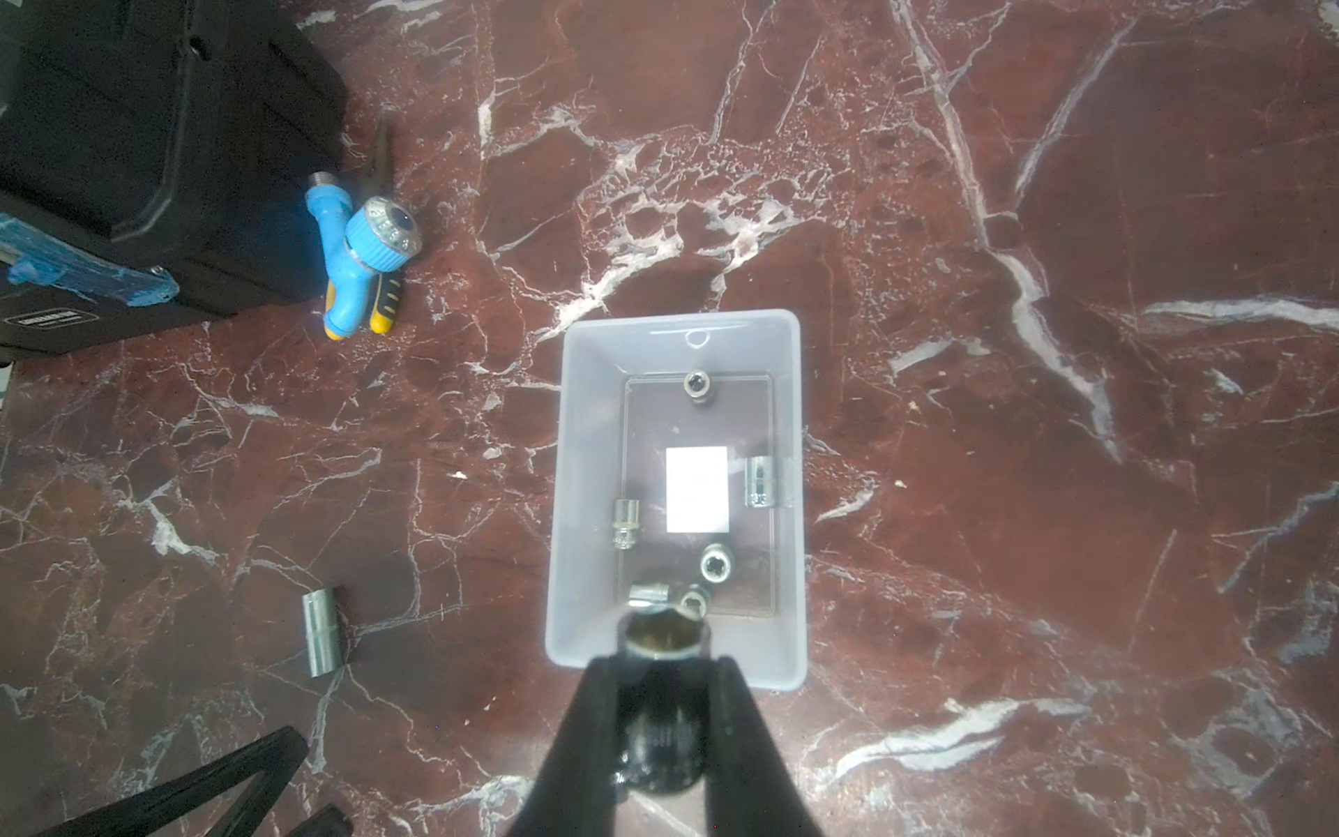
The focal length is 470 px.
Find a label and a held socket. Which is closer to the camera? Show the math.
Label: pixel (698, 489), depth ≈ 27.2 cm
Held socket: pixel (667, 637), depth ≈ 8.2 cm
Compare the depths: 8.2 < 27.2
Answer: held socket
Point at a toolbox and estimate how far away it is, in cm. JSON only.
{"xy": [145, 145], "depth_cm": 24.2}
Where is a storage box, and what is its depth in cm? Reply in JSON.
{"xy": [583, 508], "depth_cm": 23.7}
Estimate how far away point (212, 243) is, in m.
0.28
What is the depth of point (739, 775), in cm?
6.5
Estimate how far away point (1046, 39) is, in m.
0.27
